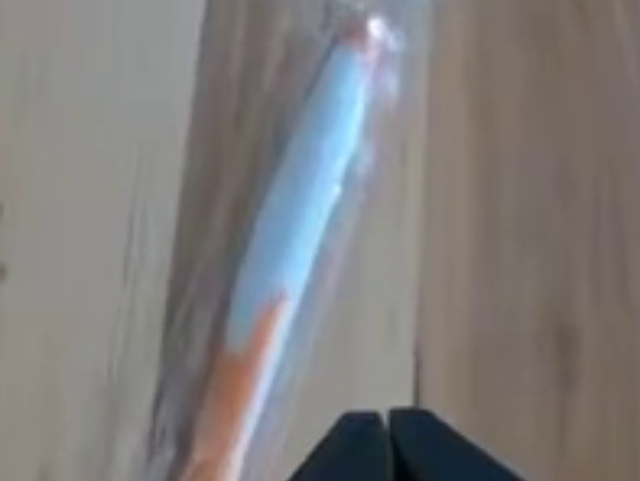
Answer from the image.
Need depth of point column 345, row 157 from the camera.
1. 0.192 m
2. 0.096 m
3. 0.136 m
1. 0.192 m
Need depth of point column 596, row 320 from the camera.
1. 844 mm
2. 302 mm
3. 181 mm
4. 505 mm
3. 181 mm
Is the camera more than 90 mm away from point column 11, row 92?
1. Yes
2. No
1. Yes
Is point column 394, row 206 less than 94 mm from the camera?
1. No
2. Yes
1. No
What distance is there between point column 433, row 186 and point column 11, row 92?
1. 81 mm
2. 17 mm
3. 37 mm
1. 81 mm
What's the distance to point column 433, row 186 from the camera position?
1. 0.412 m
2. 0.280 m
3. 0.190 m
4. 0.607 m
3. 0.190 m
